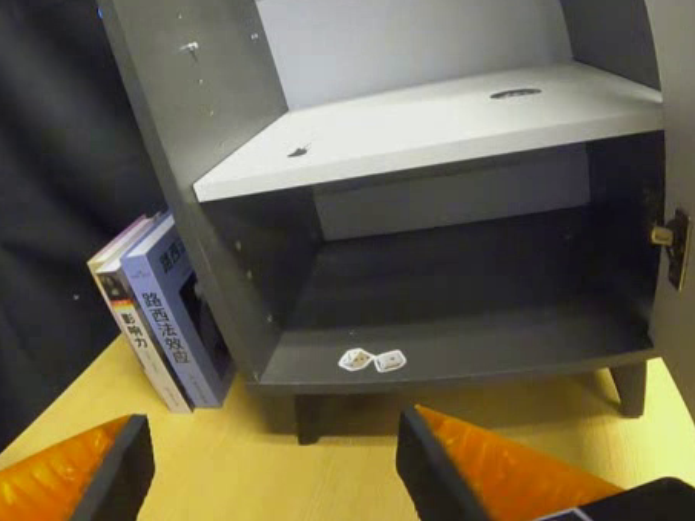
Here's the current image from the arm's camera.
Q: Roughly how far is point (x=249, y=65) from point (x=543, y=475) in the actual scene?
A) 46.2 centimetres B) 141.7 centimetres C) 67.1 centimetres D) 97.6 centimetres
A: A) 46.2 centimetres
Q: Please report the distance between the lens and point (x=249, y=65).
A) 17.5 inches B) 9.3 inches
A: A) 17.5 inches
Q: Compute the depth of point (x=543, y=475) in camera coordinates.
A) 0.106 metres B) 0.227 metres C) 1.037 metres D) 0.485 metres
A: A) 0.106 metres
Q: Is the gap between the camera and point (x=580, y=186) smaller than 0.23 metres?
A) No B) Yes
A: A) No
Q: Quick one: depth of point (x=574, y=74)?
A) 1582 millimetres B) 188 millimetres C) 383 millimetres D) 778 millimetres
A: C) 383 millimetres
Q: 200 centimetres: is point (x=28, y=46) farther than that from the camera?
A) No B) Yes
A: A) No
